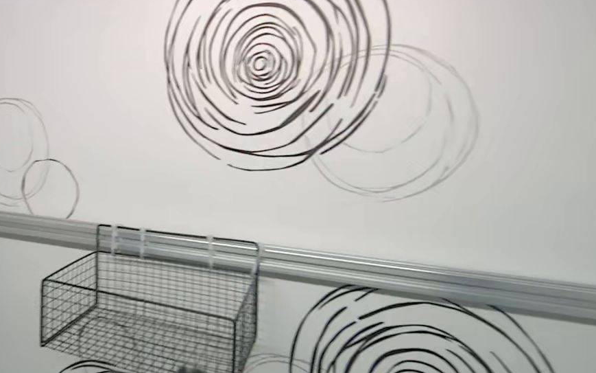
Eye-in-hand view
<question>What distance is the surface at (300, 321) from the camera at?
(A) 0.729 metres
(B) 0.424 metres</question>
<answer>(A)</answer>
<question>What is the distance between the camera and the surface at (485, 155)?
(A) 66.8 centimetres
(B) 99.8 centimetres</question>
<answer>(A)</answer>
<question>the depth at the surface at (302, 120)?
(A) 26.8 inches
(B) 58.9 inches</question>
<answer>(A)</answer>
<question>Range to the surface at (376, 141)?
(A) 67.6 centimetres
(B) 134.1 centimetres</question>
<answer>(A)</answer>
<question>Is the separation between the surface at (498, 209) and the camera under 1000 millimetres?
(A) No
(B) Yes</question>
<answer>(B)</answer>
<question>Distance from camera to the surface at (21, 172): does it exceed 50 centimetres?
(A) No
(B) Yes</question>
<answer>(B)</answer>
